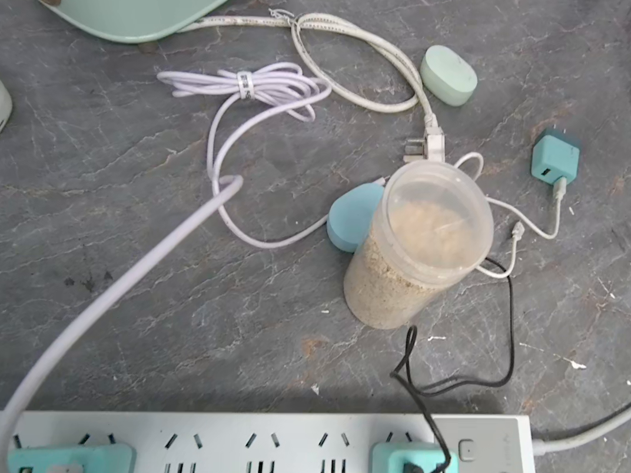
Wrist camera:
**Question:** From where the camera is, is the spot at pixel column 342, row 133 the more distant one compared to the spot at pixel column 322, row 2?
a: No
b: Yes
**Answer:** a: No

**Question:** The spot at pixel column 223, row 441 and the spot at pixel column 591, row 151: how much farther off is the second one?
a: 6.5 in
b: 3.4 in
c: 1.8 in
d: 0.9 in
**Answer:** a: 6.5 in

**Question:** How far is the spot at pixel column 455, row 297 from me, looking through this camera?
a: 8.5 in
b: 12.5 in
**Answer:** b: 12.5 in

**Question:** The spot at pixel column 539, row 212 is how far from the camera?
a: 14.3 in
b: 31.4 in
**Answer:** a: 14.3 in

